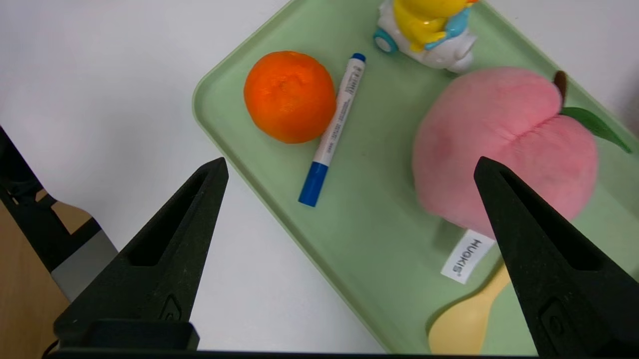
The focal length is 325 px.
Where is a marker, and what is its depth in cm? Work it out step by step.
Position in the image: (334, 131)
Edge pixels: (306, 205), (361, 54)
Apparent size = √((361 - 306)² + (205 - 54)²) = 161 px
True size ≈ 14.5 cm
Distance = focal length · true size / apparent size = 325 · 14.5 / 161 = 29.3 cm
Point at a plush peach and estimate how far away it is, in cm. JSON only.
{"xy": [504, 150], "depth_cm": 20.3}
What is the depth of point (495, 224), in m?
0.105
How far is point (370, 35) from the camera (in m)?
0.307
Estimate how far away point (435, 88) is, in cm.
29.4
